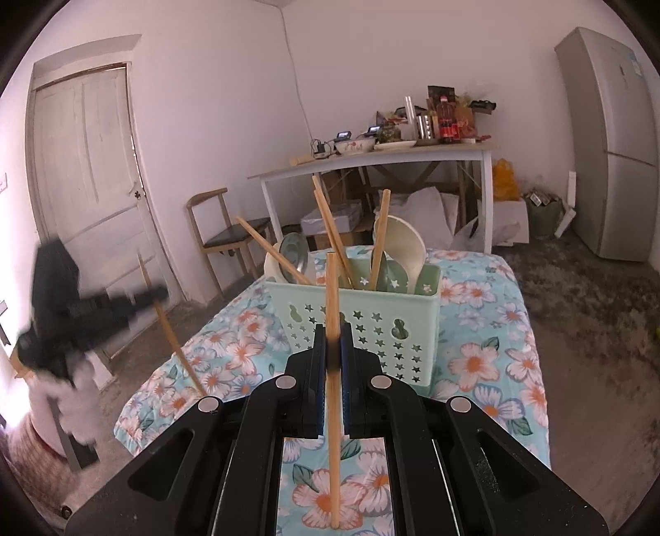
Input: Camera-to-spot at pixel (199, 209) range?
[A] 80.5cm
[B] 148.8cm
Output: [B]
Input: Camera-to-spot at pixel (517, 385) range?
[A] 21.2cm
[B] 35.8cm
Output: [A]
Input: Camera-to-spot at pixel (269, 154) range?
[A] 52.8cm
[B] 196.6cm
[C] 101.9cm
Output: [B]
Input: Camera-to-spot at pixel (412, 167) range?
[A] 373.7cm
[B] 184.3cm
[C] 90.9cm
Output: [B]
Input: Camera-to-spot at pixel (342, 476) range?
[A] 10.5cm
[B] 18.1cm
Output: [B]
Input: Camera-to-spot at pixel (281, 435) range?
[A] 2.9cm
[B] 1.3cm
[C] 6.3cm
[D] 13.7cm
Output: [C]
Input: Camera distance of the spot at pixel (324, 350)?
[A] 40.0cm
[B] 5.1cm
[C] 10.1cm
[D] 20.1cm
Output: [C]
Input: Roughly how far is the spot at pixel (412, 167) from the spot at pixel (269, 154) in the actual scene?
[A] 77.7cm
[B] 50.0cm
[C] 120.6cm
Output: [C]
